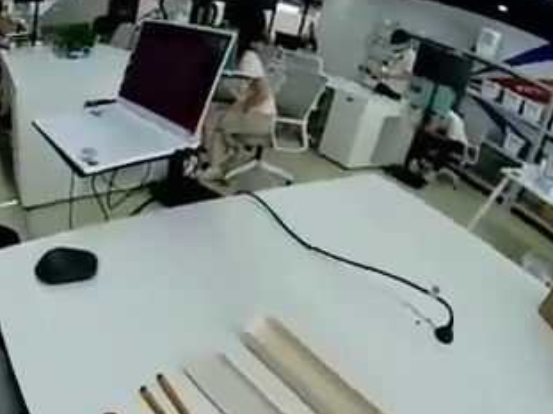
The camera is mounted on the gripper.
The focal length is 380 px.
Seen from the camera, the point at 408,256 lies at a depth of 829 millimeters.
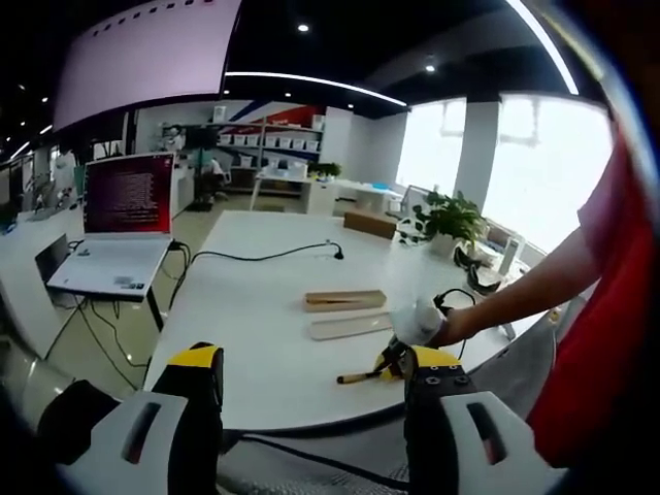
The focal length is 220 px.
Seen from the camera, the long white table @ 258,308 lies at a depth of 516 millimeters.
